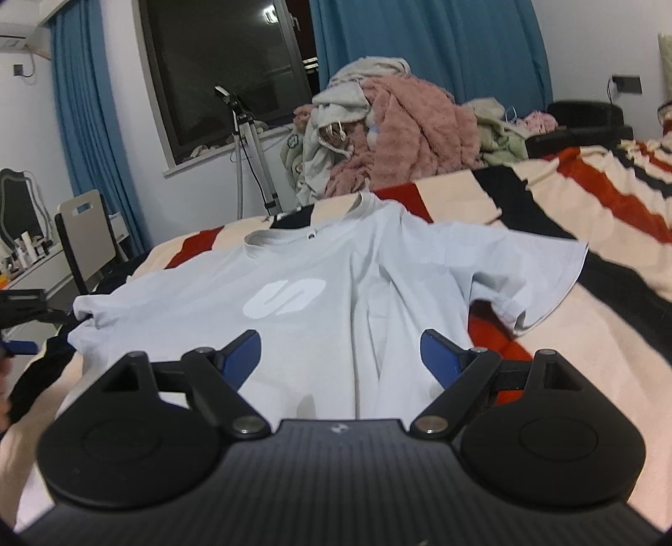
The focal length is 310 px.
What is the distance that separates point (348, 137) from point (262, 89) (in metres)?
0.827

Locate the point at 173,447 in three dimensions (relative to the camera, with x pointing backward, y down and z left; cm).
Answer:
(-4.4, 3.5, 3.2)

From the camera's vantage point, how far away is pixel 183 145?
1.627m

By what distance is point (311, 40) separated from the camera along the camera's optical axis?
57.85 inches

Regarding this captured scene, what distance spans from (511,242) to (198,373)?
38.5 cm

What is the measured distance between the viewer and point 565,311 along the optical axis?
0.237 m

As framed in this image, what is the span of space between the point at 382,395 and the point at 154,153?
6.300 ft

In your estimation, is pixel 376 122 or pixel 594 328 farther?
pixel 376 122

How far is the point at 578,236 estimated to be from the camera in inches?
13.09

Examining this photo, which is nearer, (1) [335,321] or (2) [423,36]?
(1) [335,321]

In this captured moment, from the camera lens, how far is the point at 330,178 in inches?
46.90

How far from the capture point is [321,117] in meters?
1.128

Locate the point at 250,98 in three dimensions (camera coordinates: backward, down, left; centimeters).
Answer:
(-157.4, -93.4, 52.8)

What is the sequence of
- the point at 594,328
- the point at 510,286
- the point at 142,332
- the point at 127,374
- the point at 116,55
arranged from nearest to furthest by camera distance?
the point at 127,374
the point at 594,328
the point at 510,286
the point at 142,332
the point at 116,55

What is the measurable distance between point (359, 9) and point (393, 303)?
1663 mm

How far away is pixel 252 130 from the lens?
4.287 feet

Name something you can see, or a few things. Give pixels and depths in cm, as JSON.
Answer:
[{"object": "striped bed", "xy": [588, 336], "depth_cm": 19.7}, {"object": "pale blue T-shirt", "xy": [336, 286], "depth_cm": 34.0}]

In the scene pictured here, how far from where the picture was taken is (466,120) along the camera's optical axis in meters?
1.051
